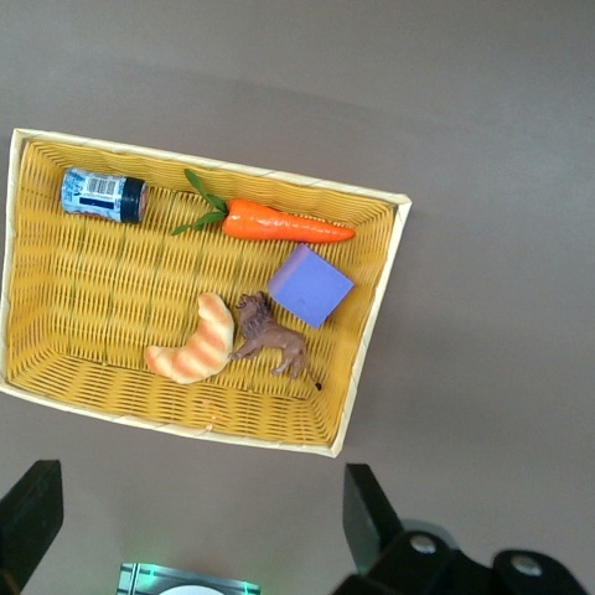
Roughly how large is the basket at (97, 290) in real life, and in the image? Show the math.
Real size ≈ 38.1 cm
Edges: (3, 262), (370, 329)
Size in pixels = √((370 − 3)² + (329 − 262)²) = 373 px
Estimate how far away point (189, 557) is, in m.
0.645
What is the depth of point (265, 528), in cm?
63.2
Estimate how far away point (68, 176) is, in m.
0.479
